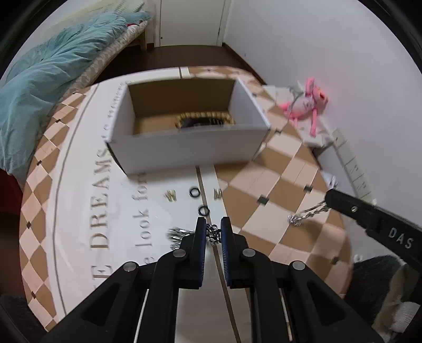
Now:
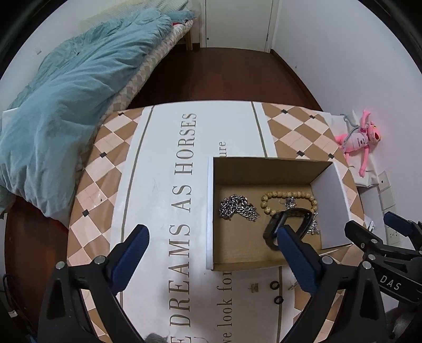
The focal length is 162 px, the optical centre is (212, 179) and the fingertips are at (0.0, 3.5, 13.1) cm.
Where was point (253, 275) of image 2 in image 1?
[169, 182]
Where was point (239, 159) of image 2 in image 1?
[148, 84]
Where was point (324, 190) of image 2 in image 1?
[236, 106]
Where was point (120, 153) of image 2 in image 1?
[70, 115]
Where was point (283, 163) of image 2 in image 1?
[193, 83]
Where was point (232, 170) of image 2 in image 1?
[149, 98]
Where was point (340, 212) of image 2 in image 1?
[253, 117]
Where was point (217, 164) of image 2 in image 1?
[133, 93]
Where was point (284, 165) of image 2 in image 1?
[195, 87]
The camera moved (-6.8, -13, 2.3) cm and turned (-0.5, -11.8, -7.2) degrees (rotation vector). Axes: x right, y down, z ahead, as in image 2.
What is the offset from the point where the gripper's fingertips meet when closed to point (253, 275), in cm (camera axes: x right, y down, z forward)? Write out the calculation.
Same point in image 1: (169, 182)
Lens distortion: too large to triangulate
Estimated depth ≈ 18.3 cm
Right of the camera ≈ 5.4 cm
Down from the camera ≈ 12.7 cm
From the fingertips = (right, down, depth) − fingertips = (5.4, 12.7, 18.3) − (0.0, 3.5, 13.1) = (5.4, 9.2, 5.2) cm
Between the fingers? no
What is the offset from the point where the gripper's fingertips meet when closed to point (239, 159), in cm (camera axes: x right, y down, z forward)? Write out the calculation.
Same point in image 1: (148, 84)
Lens distortion: too large to triangulate
Estimated depth ≈ 18.5 cm
Right of the camera = (x − centre x) × depth / focal length = (239 − 212) × 18.5 / 162 = 3.1 cm
Down from the camera = (y − centre y) × depth / focal length = (159 − 179) × 18.5 / 162 = -2.3 cm
From the fingertips = (right, down, depth) − fingertips = (3.1, -2.3, 18.5) − (0.0, 3.5, 13.1) = (3.1, -5.8, 5.4) cm
Between the fingers? no
